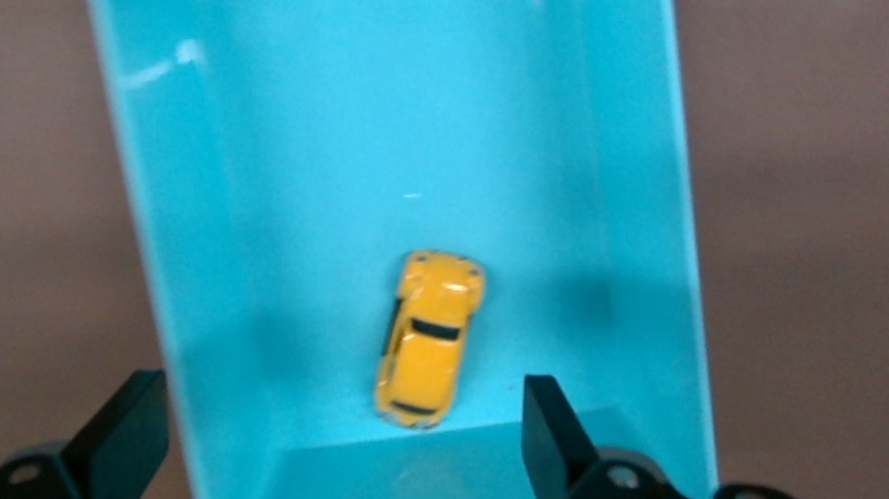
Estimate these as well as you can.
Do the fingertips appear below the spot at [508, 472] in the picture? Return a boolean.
false
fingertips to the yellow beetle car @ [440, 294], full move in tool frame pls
41mm right, 34mm down, 181mm forward
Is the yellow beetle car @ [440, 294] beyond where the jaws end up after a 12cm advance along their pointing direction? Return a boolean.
true
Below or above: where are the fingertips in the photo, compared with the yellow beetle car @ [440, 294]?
below
